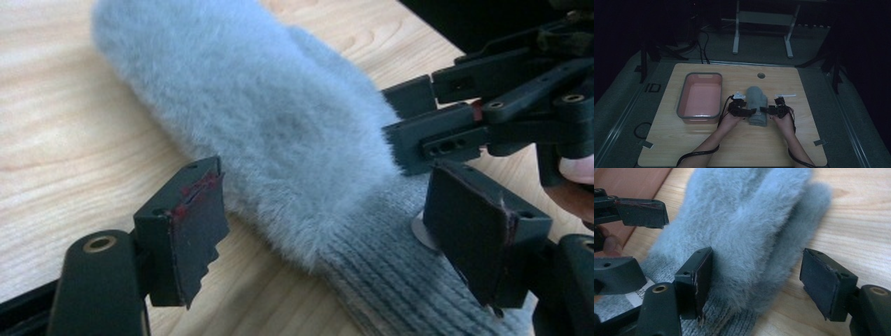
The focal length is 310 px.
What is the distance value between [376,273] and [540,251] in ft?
0.155

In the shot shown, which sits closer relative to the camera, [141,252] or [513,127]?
[141,252]

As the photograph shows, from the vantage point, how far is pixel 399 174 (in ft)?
0.396

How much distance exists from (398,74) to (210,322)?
0.795 feet

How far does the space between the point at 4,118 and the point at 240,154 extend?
11.8cm

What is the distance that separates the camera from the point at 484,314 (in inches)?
3.38

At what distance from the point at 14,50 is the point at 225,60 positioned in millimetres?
132

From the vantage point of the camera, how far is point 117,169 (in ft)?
0.448

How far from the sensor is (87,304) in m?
0.048

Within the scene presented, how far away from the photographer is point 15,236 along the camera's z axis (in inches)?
4.35

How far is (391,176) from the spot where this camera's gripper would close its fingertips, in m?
0.028

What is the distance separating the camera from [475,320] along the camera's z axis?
8.7 cm

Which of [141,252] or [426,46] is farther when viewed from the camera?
[426,46]

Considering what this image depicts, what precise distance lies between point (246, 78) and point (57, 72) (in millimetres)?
123

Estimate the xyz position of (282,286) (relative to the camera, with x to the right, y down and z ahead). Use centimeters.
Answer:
(-0.7, 5.1, 13.2)

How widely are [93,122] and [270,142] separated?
104mm

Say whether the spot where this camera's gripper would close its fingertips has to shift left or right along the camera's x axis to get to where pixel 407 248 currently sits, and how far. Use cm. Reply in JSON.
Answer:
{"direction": "right", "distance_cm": 2.7}

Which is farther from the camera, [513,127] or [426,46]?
[426,46]

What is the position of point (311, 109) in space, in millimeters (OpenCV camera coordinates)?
(6, -23, 122)

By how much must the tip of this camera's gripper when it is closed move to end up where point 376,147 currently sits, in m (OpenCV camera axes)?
(0.022, -0.016, 0.008)

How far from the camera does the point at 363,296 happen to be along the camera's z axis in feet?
0.335

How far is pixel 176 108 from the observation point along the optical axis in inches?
3.98

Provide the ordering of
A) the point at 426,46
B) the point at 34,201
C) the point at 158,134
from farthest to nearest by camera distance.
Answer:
the point at 426,46 > the point at 158,134 > the point at 34,201

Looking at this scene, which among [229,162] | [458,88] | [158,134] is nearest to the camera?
[229,162]

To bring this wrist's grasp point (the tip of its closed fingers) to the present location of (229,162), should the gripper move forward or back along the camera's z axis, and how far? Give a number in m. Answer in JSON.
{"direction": "back", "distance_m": 0.018}

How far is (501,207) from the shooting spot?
66mm

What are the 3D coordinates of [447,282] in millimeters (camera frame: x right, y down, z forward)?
(47, 35, 94)
